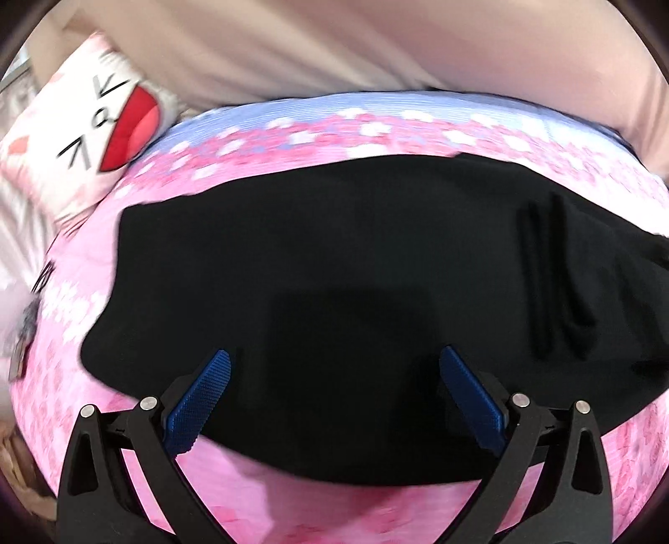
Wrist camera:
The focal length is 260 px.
camera-nearest of the surface at <351, 493> and the surface at <222, 252> ... The surface at <351, 493>
range to the surface at <271, 69> ... 30.8cm
camera range to the surface at <176, 345> ... 14.3cm
